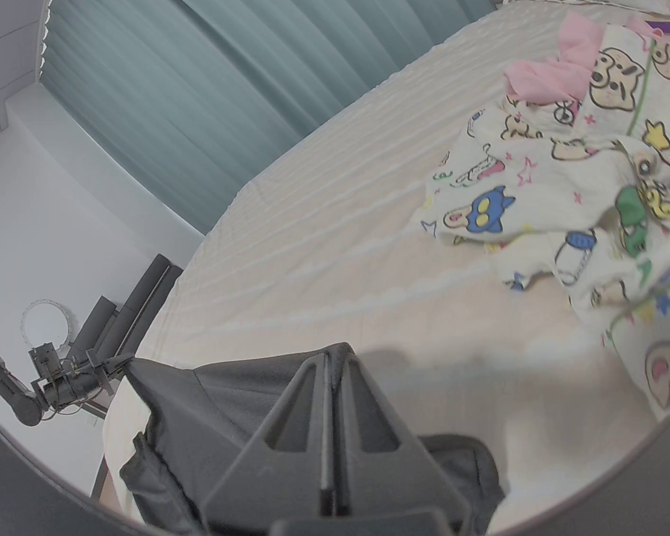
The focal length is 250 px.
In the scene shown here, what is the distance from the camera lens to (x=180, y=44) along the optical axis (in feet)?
3.069

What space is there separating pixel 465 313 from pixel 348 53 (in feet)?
4.471

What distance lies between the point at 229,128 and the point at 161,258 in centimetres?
143.1

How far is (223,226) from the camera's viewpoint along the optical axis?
105.0cm

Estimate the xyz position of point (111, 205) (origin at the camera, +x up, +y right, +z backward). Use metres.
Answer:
(0.502, -2.076, -1.722)

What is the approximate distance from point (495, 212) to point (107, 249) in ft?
8.806

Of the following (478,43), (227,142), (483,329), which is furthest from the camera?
(227,142)

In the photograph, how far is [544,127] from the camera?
128 mm

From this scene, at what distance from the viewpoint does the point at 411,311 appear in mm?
206

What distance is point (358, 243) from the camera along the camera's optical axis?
1.018 feet

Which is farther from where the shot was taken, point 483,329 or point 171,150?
point 171,150

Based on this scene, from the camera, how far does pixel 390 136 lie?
1.437 ft

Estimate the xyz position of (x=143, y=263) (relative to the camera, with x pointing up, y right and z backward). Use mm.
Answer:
(-19, -1807, -1964)

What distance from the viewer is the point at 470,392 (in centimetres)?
14.1

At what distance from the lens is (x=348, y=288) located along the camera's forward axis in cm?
27.6

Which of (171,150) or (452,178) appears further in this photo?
(171,150)

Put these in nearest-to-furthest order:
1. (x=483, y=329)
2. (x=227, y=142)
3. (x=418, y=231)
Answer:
(x=483, y=329)
(x=418, y=231)
(x=227, y=142)

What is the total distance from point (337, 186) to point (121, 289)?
7.869 feet

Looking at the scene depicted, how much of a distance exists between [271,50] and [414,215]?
1.384m

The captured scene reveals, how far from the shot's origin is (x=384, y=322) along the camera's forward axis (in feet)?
0.717

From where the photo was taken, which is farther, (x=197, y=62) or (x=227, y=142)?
(x=227, y=142)

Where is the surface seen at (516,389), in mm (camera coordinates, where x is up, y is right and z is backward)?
(-76, 107, -123)

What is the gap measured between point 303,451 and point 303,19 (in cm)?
149.1
